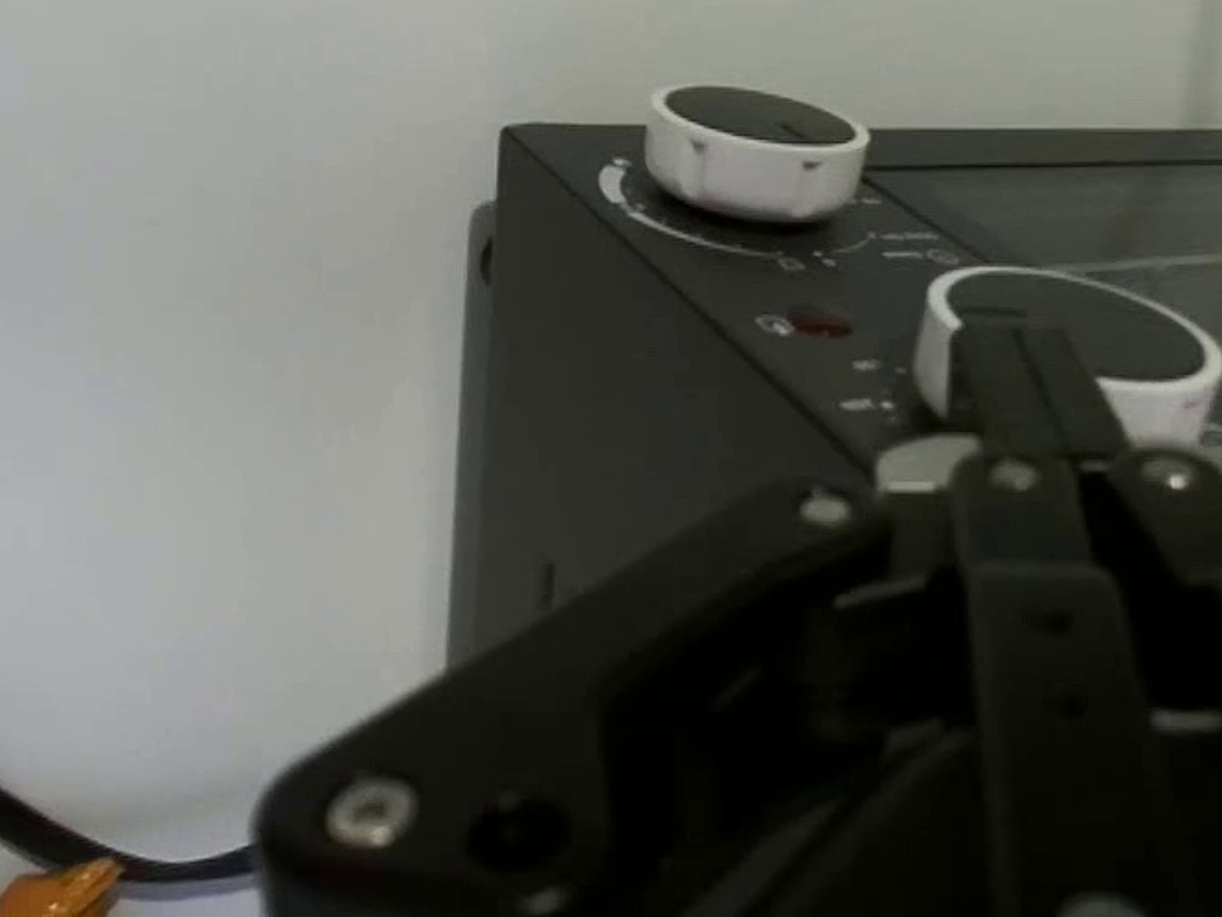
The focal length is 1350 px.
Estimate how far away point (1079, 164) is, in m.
0.330
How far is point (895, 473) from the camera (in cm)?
16.2
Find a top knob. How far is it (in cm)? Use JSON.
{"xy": [758, 157], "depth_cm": 23.3}
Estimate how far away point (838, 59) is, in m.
0.335
